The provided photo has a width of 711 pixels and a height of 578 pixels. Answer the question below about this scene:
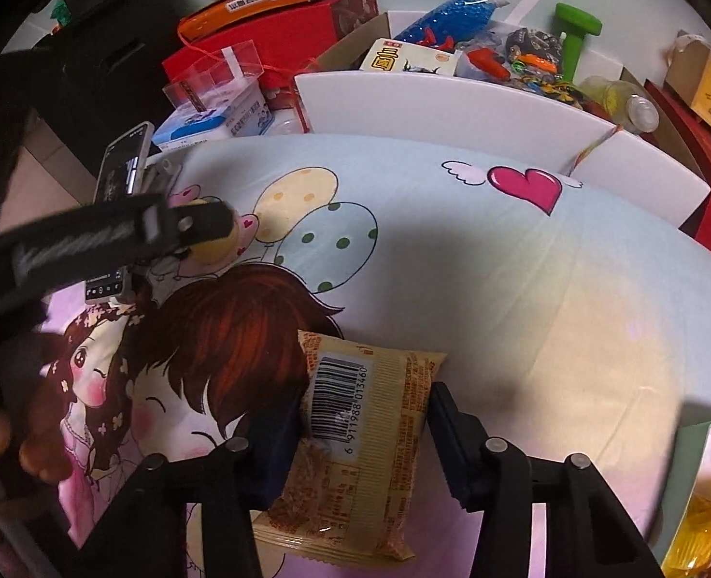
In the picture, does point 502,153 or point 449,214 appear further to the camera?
point 502,153

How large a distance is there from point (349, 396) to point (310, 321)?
5.9cm

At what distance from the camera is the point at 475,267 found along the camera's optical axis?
0.485 ft

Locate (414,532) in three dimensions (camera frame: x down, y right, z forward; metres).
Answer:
(0.108, 0.026, 0.098)

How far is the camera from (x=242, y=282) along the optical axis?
0.171 meters

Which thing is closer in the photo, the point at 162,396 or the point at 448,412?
the point at 448,412

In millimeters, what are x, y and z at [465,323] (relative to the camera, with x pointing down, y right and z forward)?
(16, 53, 137)

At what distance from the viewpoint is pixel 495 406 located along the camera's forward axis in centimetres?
11.8

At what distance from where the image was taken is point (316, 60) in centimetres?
23.7

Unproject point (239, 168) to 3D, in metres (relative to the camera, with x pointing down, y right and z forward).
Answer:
(-0.103, -0.098, 0.224)

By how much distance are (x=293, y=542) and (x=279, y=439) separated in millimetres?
45

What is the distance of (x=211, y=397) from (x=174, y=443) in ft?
0.131

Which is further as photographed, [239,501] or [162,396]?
[162,396]

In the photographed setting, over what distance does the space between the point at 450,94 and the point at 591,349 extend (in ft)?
0.663

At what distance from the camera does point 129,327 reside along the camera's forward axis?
166mm

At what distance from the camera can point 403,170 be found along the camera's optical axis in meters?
0.186

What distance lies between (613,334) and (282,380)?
0.599ft

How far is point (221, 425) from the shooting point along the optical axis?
0.132m

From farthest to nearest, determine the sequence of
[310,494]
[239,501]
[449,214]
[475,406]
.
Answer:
[449,214] > [475,406] > [310,494] > [239,501]

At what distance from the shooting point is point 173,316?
168mm

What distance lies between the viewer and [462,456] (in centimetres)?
7.0

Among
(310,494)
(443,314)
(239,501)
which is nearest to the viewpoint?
(239,501)

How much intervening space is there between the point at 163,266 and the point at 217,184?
0.268 feet
